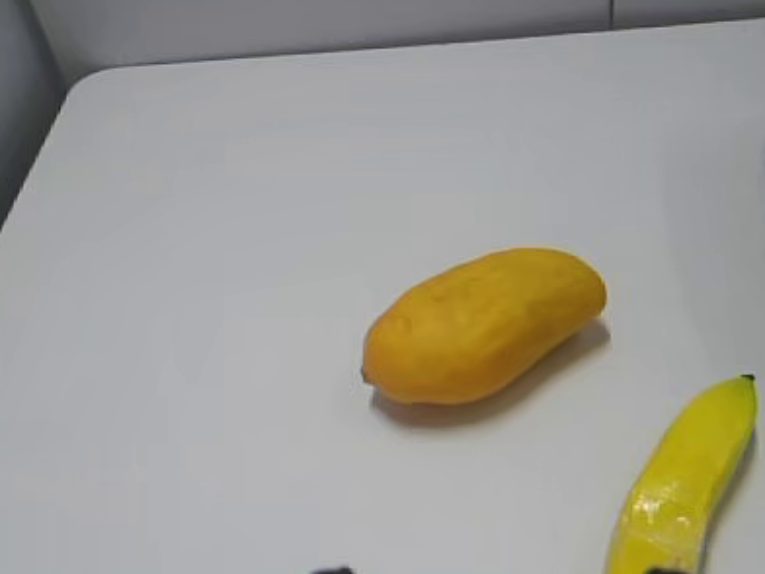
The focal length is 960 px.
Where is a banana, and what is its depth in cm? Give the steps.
Location: (674, 514)
Opposite edges: (615, 529), (703, 565)
Size in pixels = √((703 − 615)² + (565 − 529)²) = 95 px
Real size ≈ 3.5 cm
Depth = focal length × real size / size in pixels = 960 × 3.5 / 95 = 35.4 cm
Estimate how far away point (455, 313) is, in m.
0.400
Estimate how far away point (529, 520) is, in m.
0.394
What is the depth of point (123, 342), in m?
0.473
